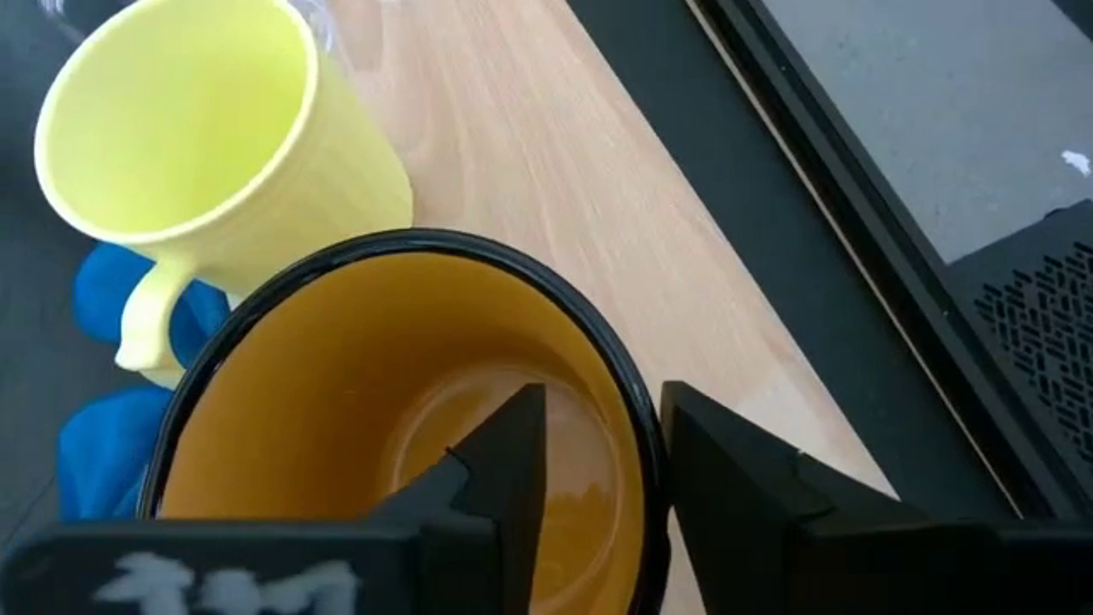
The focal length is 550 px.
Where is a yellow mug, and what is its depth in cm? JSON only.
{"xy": [217, 163], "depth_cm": 20.3}
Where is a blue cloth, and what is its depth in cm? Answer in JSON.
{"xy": [108, 436], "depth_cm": 27.1}
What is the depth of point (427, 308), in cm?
13.7
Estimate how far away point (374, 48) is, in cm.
28.1
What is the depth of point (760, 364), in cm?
20.7
